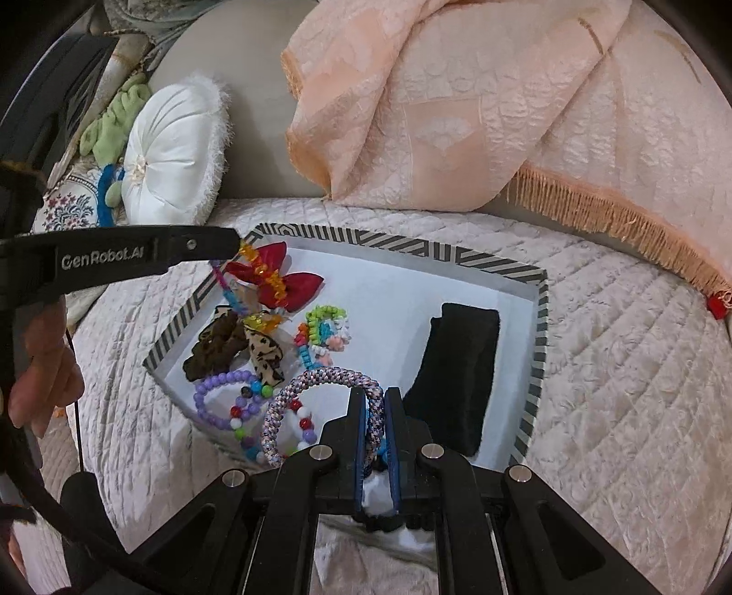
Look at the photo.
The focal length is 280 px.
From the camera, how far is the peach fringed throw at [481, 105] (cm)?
Approximately 20 cm
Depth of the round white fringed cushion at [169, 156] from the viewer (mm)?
Approximately 330 mm
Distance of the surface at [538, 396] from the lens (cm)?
Approximately 14 cm
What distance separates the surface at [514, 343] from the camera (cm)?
Approximately 20 cm
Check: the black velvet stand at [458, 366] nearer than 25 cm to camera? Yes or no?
Yes
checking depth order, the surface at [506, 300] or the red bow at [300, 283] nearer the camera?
The surface at [506, 300]
